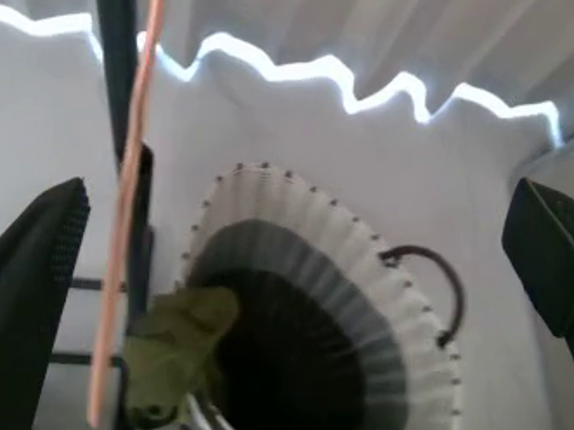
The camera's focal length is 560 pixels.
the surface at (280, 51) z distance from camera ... 50.5 inches.
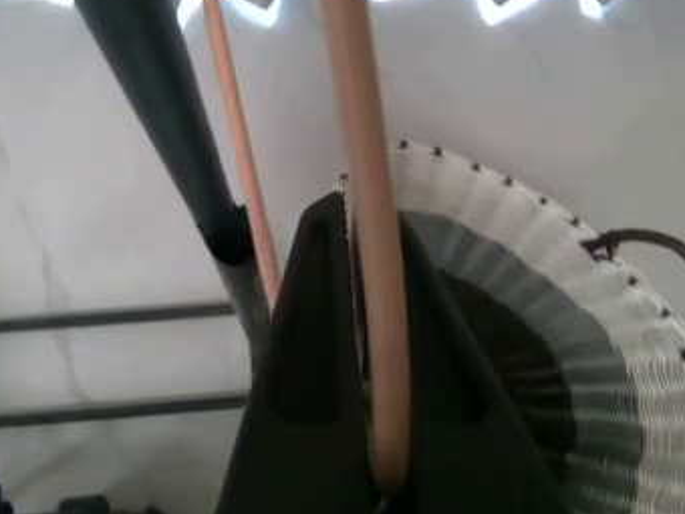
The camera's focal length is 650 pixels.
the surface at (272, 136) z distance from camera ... 42.8 inches.
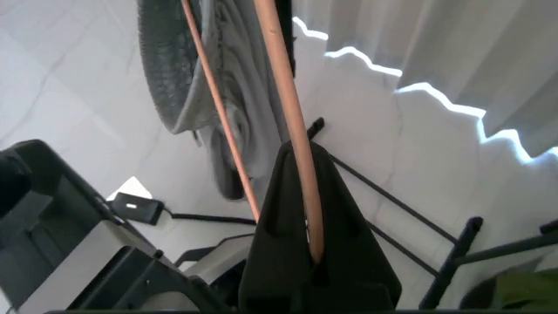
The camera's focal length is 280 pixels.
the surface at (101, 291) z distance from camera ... 13.2 inches.
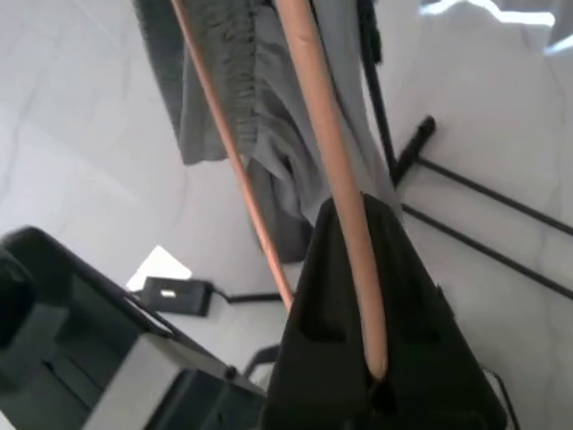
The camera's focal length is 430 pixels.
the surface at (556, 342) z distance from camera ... 35.8 inches.
